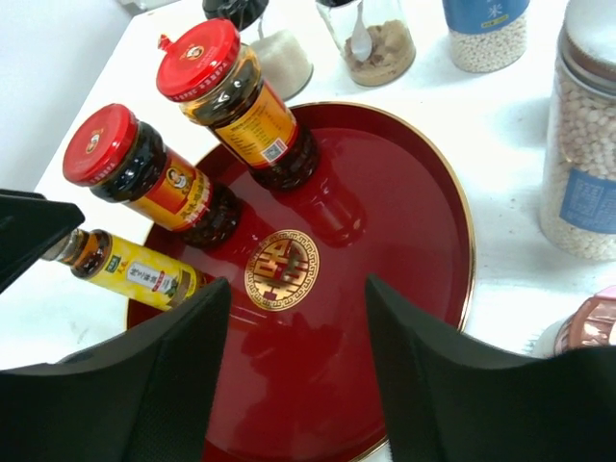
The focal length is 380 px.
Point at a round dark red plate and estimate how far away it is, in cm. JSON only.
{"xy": [381, 209], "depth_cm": 29.3}
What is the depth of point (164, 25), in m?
0.618
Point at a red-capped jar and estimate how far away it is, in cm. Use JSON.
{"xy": [116, 156], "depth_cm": 24.9}
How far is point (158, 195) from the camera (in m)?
0.285
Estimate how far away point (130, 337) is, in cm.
8.9
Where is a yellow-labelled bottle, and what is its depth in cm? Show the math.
Pixel: (101, 259)
Edge pixels: (115, 291), (135, 243)
Size in the image = √((135 − 115)² + (291 − 243)²) = 52 px
Actual size ≈ 3.8 cm
Distance from the camera = focal length × actual size ÷ size in the image = 380 × 3.8 ÷ 52 = 27.8 cm
